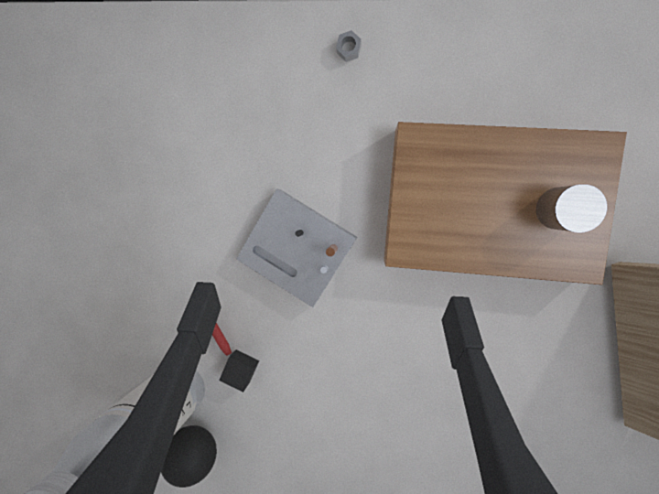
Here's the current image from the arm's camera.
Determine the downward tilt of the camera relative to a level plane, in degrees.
81
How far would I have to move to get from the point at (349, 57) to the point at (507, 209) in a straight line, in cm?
15.1
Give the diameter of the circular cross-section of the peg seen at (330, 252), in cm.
0.6
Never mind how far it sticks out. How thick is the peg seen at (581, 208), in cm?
2.7
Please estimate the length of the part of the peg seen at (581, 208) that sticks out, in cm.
2.5
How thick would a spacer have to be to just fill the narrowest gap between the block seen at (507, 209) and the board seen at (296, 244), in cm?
2.1
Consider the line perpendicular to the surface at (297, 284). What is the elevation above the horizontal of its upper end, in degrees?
90
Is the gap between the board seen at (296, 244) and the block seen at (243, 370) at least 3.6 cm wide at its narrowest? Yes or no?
yes
